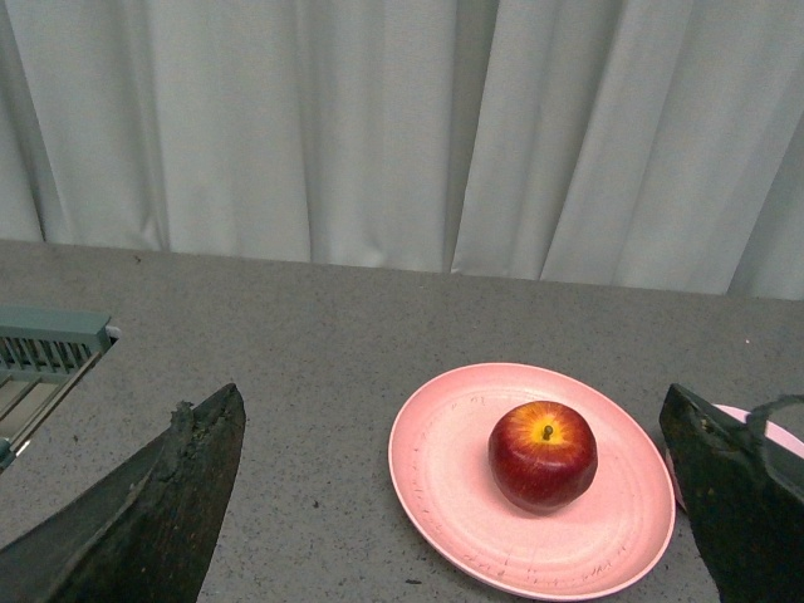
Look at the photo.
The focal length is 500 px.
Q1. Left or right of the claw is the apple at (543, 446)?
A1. right

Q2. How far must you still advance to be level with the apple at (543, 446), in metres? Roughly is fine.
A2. 0.18 metres

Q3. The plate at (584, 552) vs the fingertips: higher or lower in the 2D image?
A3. lower

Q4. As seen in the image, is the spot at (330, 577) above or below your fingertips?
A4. below

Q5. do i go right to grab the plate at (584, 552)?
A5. yes

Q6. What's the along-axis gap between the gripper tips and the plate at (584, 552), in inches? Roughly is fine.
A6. 6 inches

